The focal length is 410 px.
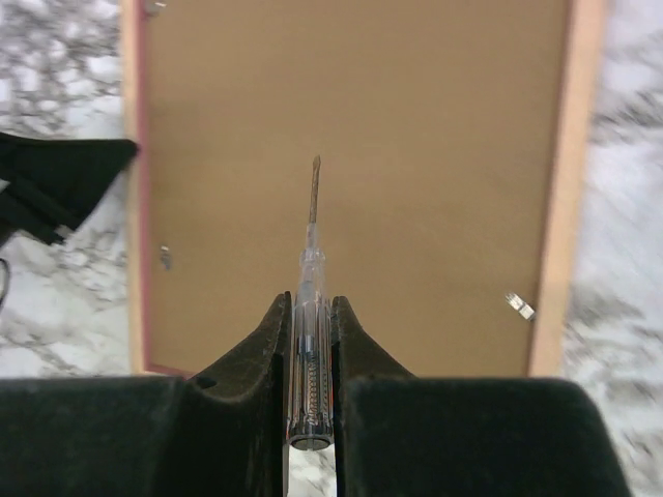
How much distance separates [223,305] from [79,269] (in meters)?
0.17

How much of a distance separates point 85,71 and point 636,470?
52.7 cm

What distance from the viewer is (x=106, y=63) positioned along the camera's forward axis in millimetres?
351

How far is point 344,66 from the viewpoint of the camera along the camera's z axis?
0.916 feet

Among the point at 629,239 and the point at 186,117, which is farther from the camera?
the point at 186,117

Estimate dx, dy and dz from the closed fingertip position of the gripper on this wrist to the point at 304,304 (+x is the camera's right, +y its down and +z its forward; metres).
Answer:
(-0.004, -0.002, -0.016)

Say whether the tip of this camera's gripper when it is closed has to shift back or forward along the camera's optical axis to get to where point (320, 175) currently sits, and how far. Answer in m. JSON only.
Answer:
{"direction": "forward", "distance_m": 0.146}

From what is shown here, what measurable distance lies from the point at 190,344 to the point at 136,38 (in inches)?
10.06

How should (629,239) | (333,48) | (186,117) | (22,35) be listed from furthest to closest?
(22,35)
(186,117)
(333,48)
(629,239)

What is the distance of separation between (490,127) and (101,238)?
1.136ft

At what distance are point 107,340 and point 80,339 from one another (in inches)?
1.39

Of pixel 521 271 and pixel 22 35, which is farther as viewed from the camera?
pixel 22 35

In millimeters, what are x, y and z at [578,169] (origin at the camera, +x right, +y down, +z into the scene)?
(152, -51, 251)

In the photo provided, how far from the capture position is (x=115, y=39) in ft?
1.13

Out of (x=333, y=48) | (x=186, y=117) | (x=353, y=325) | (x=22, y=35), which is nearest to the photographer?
(x=353, y=325)

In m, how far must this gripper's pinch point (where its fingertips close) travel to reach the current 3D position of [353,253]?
0.15

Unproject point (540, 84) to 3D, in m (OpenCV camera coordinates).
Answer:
(0.126, -0.102, 0.246)

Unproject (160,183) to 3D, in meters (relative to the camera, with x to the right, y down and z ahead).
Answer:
(-0.147, -0.057, 0.339)

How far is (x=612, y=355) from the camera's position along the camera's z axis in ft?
0.85

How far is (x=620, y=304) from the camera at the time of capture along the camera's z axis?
25.3 centimetres

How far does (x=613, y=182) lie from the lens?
24.6 cm

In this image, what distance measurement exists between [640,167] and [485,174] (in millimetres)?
89

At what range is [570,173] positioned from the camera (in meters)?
0.25

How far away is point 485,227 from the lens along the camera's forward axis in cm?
26.8

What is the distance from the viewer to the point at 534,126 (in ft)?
0.83

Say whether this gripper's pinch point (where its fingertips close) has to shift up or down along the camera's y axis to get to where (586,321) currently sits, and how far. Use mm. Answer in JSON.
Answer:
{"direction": "down", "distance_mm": 26}

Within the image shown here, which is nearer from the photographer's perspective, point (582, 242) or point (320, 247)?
point (582, 242)
